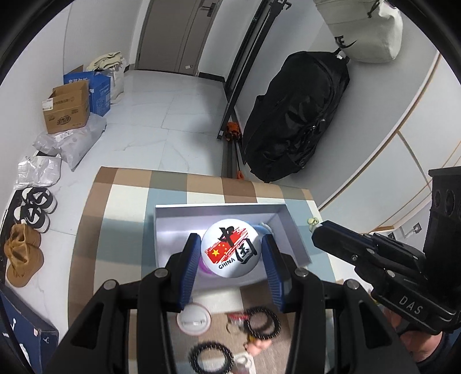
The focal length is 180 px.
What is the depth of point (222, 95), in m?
1.737
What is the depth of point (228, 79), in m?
1.840
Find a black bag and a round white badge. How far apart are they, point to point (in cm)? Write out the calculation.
Black bag: at (287, 122), depth ≈ 42.6 cm
Round white badge: at (231, 244), depth ≈ 11.7 cm
Gap across the image ≈ 27.4 cm
Depth gap = 42.6 − 11.7 = 30.9 cm
Straight-line distance = √(gap across the image² + depth gap²) = √(27.4² + 30.9²) = 41.3 cm
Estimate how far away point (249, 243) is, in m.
0.117
